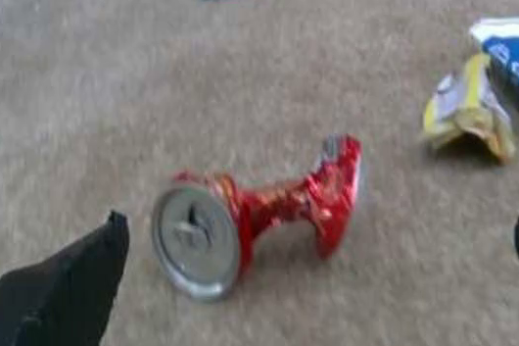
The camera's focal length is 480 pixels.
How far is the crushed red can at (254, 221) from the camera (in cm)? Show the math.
Physical size ≈ 12.0 cm
Edges: (154, 246), (358, 196)
Size in the image = √((358 - 154)² + (246 - 196)²) = 210 px
Depth = focal length · physical size / size in the image = 480 · 12.0 / 210 = 27.4 cm
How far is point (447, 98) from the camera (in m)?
0.386
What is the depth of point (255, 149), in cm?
36.8
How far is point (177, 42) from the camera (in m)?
0.479
